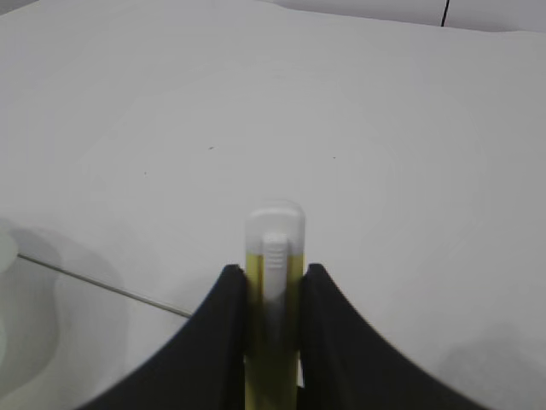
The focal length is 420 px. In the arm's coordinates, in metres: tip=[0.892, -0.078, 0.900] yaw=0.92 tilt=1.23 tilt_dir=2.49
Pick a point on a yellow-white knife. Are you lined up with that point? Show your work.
Yellow-white knife: pixel (273, 248)
Where the gripper would land if lowered straight down: (270, 276)
Error right in the picture: about 0.001 m
Error up in the picture: about -0.001 m
Picture right, in the arm's axes = (cos(yaw), sin(yaw)) = (cos(0.92), sin(0.92)) = (0.606, 0.796)
Picture up, in the arm's axes = (-sin(yaw), cos(yaw)) = (-0.796, 0.606)
Move = error right * picture right + error up * picture up = 0.001 * (0.606, 0.796) + (-0.001) * (-0.796, 0.606) = (0.001, 0.000) m
Goal = tip + move = (0.892, -0.078) + (0.001, 0.000) = (0.893, -0.078) m
Length of the move = sqrt(0.001^2 + 0.000^2) = 0.001 m
Lined up (within 0.02 m)? 0.001 < 0.02, so yes
